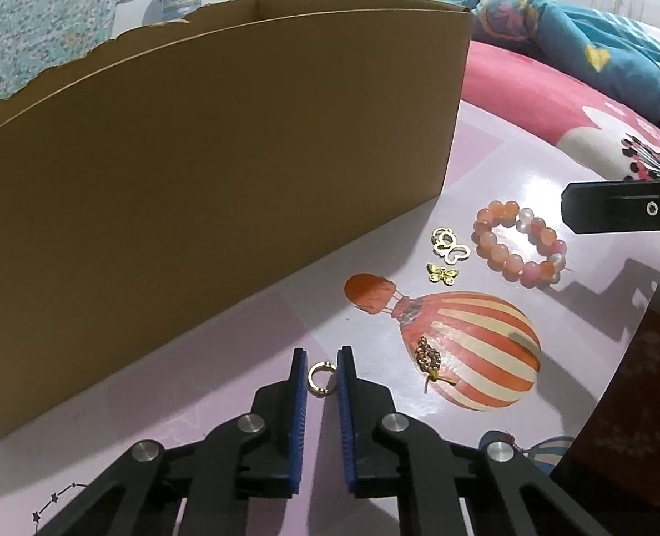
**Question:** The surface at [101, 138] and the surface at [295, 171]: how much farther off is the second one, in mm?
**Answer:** Close to 51 millimeters.

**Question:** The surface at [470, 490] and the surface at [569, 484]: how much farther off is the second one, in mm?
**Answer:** Close to 28 millimeters.

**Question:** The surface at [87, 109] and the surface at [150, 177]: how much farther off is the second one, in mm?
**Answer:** Close to 25 millimeters.

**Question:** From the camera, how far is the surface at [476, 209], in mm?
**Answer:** I'd estimate 191 millimeters.

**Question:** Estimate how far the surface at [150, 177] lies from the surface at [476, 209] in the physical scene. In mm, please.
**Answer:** It comes to 175 millimeters.

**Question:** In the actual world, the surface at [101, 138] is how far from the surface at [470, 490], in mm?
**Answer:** Approximately 126 millimeters.

